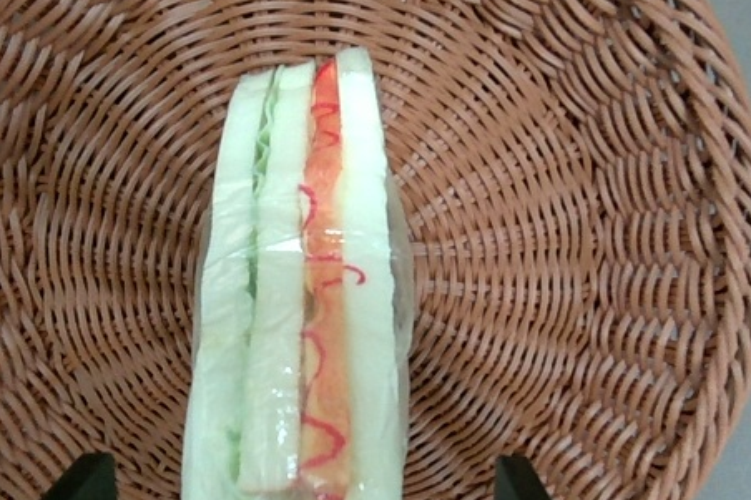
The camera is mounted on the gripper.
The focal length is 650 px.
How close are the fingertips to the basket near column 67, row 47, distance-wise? 16.5cm
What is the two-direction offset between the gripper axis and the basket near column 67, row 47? 8.8cm left, 11.5cm up
